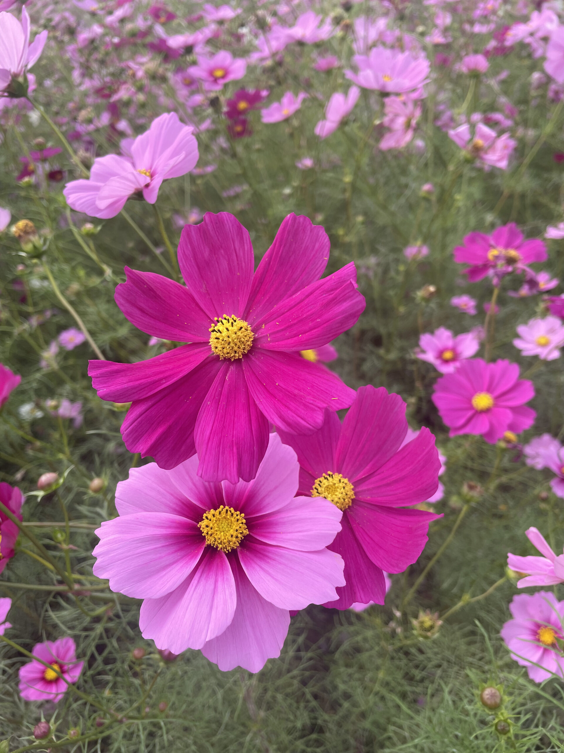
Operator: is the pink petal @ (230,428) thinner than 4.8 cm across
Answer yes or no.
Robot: Yes.
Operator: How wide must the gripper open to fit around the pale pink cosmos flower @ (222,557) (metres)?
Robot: 0.080 m.
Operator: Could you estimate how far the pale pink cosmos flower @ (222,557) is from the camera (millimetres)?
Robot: 184 mm.
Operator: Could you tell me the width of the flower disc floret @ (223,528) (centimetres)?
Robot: 1.5 cm.
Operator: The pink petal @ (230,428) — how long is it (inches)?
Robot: 1.5 in.
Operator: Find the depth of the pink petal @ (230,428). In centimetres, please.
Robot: 17.6 cm.
